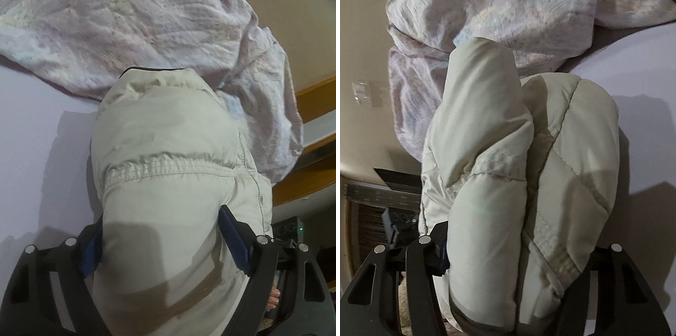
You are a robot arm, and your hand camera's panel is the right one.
The surface at [421, 141] is how far from the camera?
(A) 13.5 in
(B) 29.2 in
(C) 19.8 in
(C)
In this picture, how far from the camera is the surface at [382, 69]?
(A) 22.2 in
(B) 8.0 in
(C) 13.4 in
(C)
Is the surface at [593, 257] less than 1 in out from the lens?
(A) Yes
(B) No
(B)
